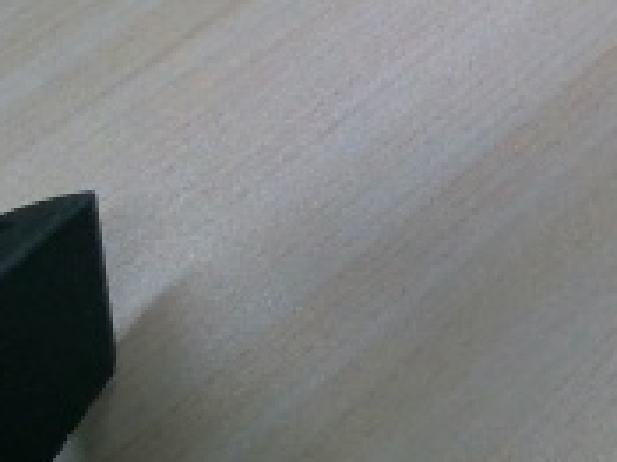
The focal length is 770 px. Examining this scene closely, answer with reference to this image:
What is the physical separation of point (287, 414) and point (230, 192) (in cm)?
3.2

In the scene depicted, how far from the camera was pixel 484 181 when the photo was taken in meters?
0.108

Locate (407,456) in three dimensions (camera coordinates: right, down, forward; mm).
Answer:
(12, 28, 96)

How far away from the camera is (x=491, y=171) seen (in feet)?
0.356

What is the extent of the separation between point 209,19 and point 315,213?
0.039 metres

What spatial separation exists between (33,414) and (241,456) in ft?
0.096

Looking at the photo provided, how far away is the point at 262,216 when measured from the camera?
0.110 meters

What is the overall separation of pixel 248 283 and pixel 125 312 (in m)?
0.017

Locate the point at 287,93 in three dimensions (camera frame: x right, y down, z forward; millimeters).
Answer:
(-3, -21, 117)

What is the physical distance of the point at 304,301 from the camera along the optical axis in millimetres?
105

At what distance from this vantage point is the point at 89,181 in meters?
0.116

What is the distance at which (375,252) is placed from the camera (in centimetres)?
10.6

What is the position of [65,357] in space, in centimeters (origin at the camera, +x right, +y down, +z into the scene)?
(-2.4, 1.3, 8.3)

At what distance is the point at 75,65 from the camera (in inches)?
4.88

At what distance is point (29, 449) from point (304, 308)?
0.126 ft

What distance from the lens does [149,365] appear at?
10.5 centimetres

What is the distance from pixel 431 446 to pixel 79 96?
2.89 inches

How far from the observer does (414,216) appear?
0.353 ft
